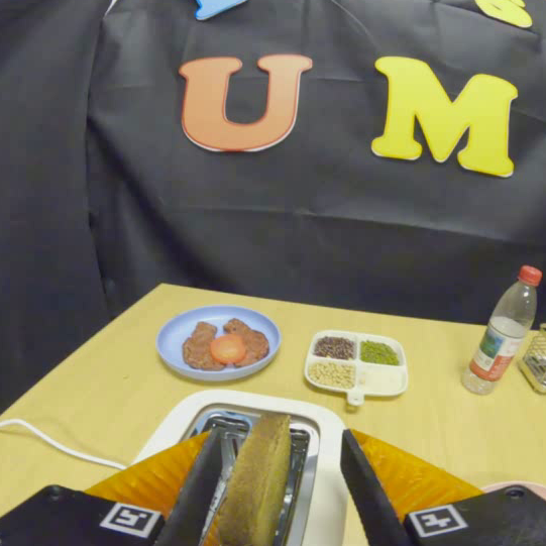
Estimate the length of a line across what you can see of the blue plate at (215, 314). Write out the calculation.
Real size ≈ 20.7 cm
Opposite edges: (156, 343), (280, 343)
Size in pixels = 280 - 156 = 124 px
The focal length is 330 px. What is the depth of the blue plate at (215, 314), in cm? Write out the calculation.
Distance = focal length * real size / size in pixels = 330 * 20.7 / 124 = 55.1 cm
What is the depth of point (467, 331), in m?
0.634
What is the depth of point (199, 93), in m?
0.611
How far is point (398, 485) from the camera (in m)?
0.087
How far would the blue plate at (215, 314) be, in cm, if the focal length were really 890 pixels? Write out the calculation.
Distance = focal length * real size / size in pixels = 890 * 20.7 / 124 = 148.6 cm
